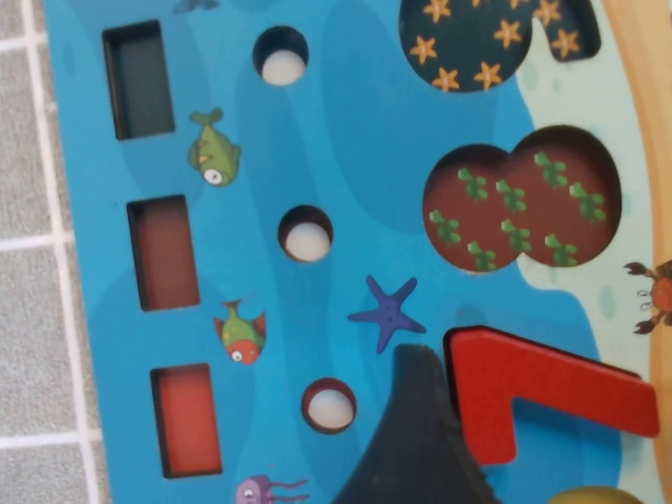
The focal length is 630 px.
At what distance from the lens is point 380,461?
73mm

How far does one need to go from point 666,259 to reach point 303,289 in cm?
8.1

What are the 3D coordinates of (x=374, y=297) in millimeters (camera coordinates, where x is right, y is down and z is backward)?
(11, 9, -149)

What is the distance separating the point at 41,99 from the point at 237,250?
0.067 metres

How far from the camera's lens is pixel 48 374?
166 millimetres

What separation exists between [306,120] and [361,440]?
7.7 cm

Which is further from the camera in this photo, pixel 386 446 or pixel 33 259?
pixel 33 259

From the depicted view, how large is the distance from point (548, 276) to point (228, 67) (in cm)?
8.9

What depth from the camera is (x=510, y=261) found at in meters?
0.147

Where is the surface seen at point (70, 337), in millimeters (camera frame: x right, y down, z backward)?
(-66, 20, -165)

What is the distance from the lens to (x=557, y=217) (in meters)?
0.146

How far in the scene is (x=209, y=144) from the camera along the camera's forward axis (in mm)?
154

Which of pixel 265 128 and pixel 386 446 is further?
pixel 265 128

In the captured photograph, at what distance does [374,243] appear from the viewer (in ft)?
0.488

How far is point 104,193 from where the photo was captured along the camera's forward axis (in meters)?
0.158

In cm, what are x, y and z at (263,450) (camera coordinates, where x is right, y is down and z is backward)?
(-1.6, 4.6, -15.3)

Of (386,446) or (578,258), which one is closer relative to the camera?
(386,446)

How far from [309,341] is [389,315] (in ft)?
0.066

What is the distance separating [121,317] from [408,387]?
8.8cm

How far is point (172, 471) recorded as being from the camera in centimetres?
15.8

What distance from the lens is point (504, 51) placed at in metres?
0.146
